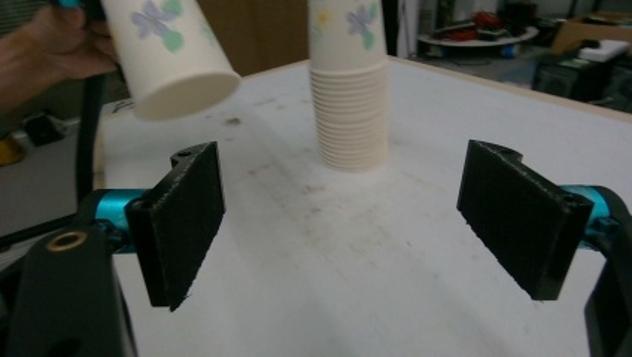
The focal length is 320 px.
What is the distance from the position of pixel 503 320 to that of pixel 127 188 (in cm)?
35.1

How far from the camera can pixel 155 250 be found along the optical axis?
69mm

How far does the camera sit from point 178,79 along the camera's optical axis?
174mm

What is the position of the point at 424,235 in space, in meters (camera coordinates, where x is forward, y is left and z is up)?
(0.239, -0.081, -0.042)

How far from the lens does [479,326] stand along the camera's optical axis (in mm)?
180

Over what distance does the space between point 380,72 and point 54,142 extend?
9.661 feet

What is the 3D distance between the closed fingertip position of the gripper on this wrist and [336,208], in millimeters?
162

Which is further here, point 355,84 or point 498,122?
point 498,122

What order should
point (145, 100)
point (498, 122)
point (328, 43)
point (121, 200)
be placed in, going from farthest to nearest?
1. point (498, 122)
2. point (328, 43)
3. point (145, 100)
4. point (121, 200)

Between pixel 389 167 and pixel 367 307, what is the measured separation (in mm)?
154

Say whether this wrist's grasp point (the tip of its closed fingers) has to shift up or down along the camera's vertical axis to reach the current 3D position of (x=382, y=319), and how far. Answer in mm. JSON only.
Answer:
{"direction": "down", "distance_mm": 74}

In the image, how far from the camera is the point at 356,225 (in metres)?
0.26

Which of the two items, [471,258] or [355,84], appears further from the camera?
[355,84]

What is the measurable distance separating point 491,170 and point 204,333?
7.11 inches

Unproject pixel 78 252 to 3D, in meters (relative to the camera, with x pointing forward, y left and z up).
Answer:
(0.061, 0.045, -0.014)

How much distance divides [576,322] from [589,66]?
1.31 m

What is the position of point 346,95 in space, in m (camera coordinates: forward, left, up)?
(0.272, -0.027, 0.070)

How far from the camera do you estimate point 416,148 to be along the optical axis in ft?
1.11

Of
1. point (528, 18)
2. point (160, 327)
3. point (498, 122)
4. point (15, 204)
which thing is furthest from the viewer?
point (528, 18)

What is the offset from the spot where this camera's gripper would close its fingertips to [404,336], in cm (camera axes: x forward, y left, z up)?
(6.7, -4.1, -8.0)

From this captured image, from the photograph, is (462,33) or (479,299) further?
(462,33)

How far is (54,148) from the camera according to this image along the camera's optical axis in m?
2.30

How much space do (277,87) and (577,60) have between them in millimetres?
1215

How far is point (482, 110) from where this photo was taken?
0.39 metres

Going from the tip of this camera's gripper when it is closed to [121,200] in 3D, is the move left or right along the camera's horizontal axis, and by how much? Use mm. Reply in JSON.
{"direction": "left", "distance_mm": 56}

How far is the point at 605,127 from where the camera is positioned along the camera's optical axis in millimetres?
330

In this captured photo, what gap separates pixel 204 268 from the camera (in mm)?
236
